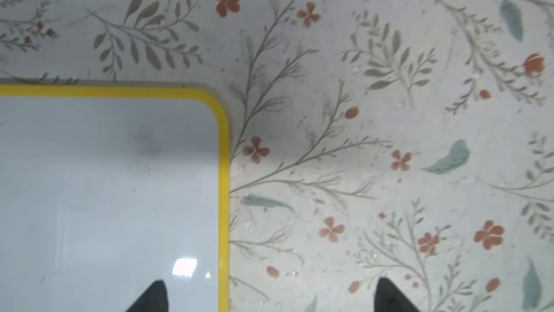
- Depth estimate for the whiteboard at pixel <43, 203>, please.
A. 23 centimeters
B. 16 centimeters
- B
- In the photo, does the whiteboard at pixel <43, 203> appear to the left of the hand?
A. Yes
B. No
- A
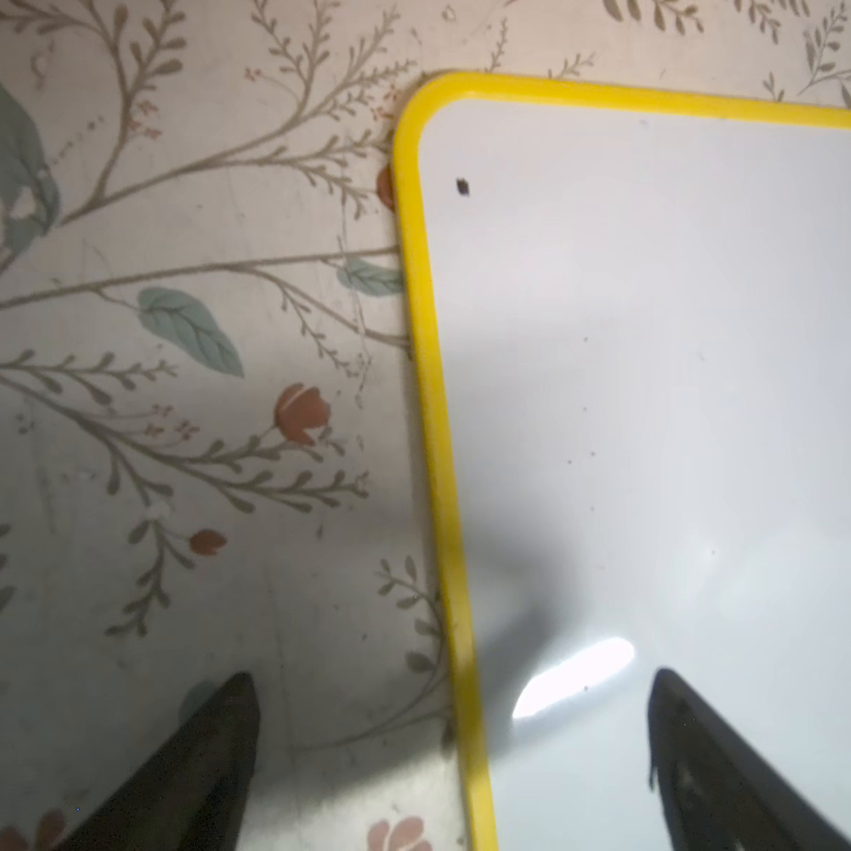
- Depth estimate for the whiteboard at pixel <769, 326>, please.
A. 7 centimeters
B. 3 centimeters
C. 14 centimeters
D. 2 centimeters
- C
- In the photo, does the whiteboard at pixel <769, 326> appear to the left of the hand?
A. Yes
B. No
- B
